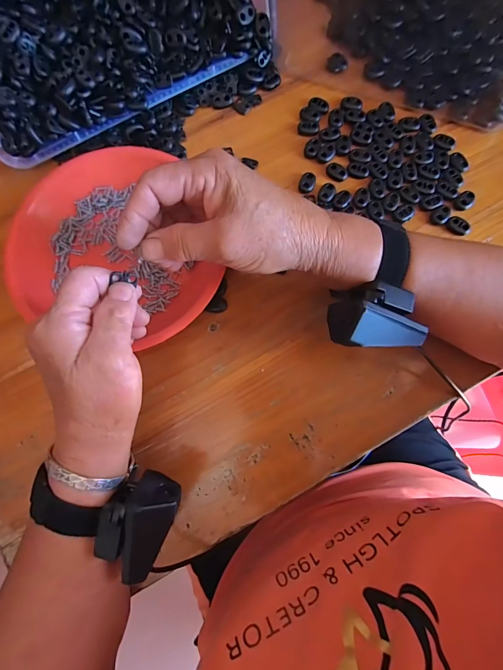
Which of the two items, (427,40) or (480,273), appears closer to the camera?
(480,273)

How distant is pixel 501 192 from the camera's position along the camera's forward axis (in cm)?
34.2

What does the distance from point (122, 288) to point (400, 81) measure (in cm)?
36.2

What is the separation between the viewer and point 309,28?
38.0 cm

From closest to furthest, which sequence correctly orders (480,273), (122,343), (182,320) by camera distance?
(122,343) → (480,273) → (182,320)

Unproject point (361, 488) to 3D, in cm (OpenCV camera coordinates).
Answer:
(11.5, 16.0, 36.1)

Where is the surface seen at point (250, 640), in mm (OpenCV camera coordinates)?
(0, 192, 216)

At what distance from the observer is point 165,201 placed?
0.687ft

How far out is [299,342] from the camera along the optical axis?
31.2cm

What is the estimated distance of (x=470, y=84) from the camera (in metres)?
0.355

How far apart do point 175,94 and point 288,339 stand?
277 mm

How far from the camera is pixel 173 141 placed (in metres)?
0.353

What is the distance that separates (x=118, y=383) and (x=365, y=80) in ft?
1.302

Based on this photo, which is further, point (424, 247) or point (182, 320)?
point (182, 320)

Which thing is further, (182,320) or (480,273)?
(182,320)

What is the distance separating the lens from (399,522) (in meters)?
0.240

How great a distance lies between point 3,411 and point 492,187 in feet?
1.657

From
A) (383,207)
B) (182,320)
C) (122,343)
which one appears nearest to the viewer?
(122,343)

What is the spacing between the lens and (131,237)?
21.3 cm

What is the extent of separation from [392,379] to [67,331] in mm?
259

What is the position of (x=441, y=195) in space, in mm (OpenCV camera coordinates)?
(184, -136, 334)

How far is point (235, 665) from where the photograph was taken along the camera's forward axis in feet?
0.675

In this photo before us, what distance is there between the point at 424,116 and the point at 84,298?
0.371 metres
